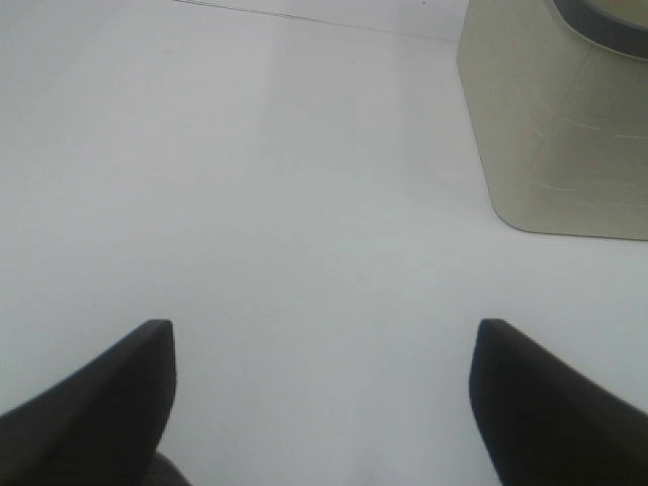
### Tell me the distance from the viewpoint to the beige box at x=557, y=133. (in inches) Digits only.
15.0

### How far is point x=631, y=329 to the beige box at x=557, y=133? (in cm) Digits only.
16.8

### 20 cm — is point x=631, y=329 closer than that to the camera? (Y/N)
N

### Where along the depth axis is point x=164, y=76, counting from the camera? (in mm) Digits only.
579

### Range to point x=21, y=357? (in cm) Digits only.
35.6

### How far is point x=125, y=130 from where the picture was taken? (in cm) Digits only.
51.7

